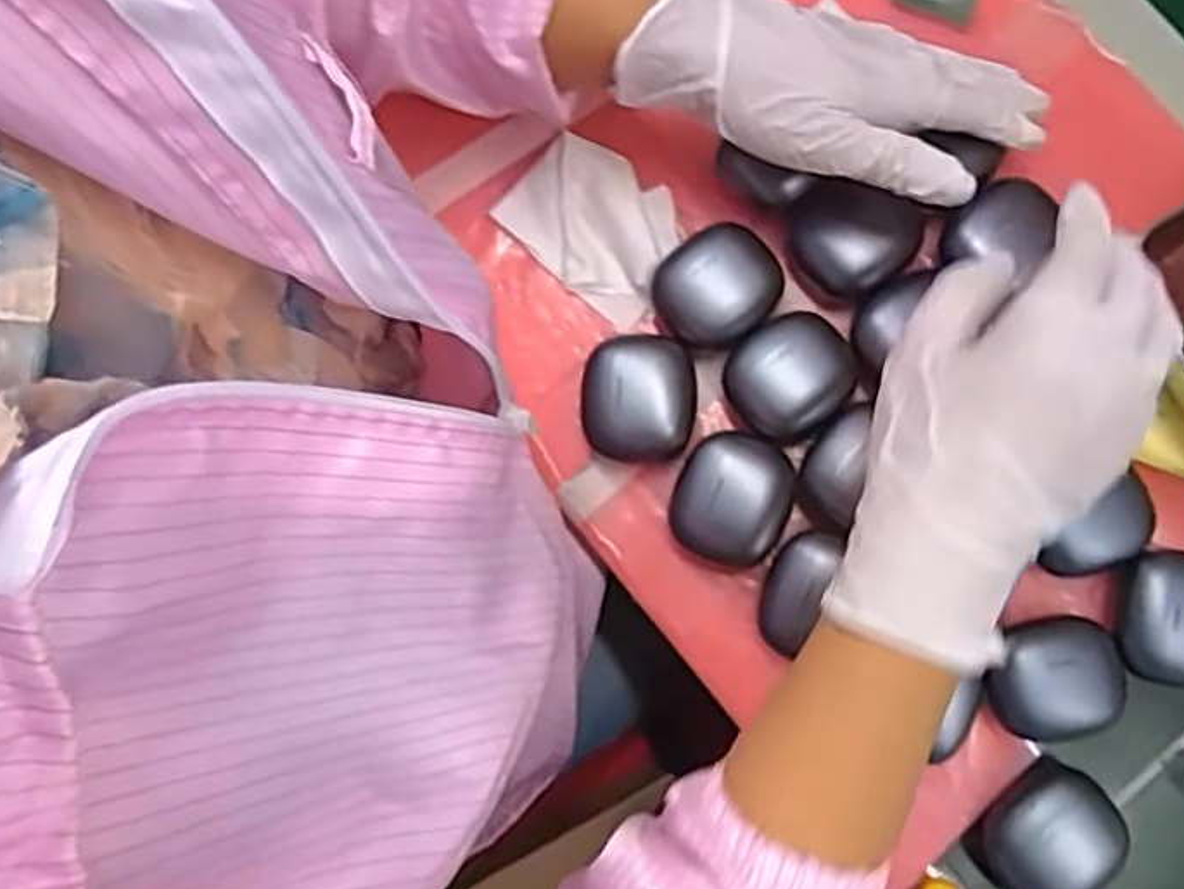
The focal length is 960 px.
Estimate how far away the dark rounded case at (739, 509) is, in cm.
43.1
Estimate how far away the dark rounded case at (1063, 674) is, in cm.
40.9
